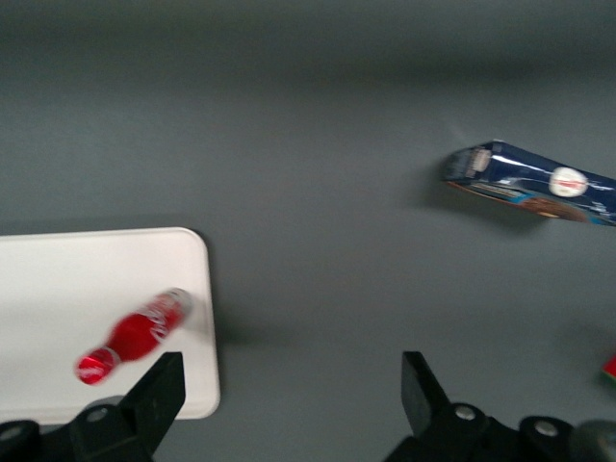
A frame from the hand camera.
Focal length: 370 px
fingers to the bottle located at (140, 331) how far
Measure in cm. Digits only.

28.6

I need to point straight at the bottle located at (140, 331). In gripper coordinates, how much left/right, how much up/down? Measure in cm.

left 16.9 and down 7.9

